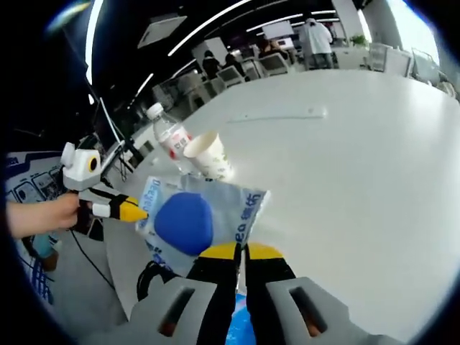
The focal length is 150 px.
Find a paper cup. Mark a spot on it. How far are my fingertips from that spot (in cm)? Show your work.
Where the fingertips would meet: pixel (251, 237), depth ≈ 12.8 cm
Paper cup: pixel (202, 145), depth ≈ 26.4 cm
Ahead = object depth - fingertip depth = 26.4 - 12.8 = 13.6 cm
Right of the fingertips ≈ -7.7 cm
Down from the fingertips ≈ -10.9 cm
Total distance = √(ahead² + right² + down²) = √(13.6² + (-7.7)² + (-10.9)²) = 19.1 cm
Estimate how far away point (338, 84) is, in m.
0.389
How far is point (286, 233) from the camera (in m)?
0.163
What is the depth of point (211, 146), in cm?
21.8
